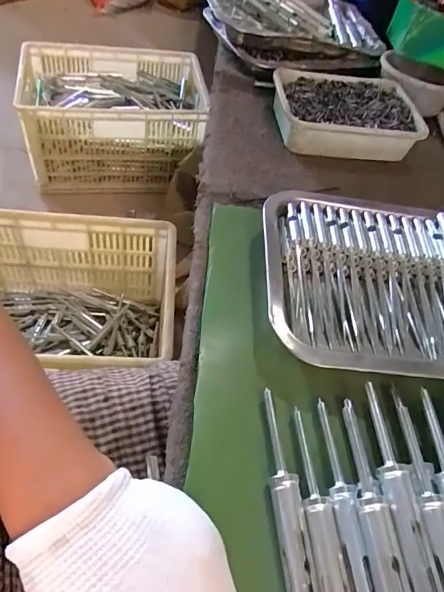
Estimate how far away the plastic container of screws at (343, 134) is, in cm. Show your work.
Edge pixels: (273, 109), (427, 125)
True size ~ 19.5 cm
Size in the image = sqrt((427 - 273)**2 + (125 - 109)**2) = 155 px
Focal length ~ 440 px
Depth = focal length * true size / size in the image = 440 * 19.5 / 155 = 55.4 cm
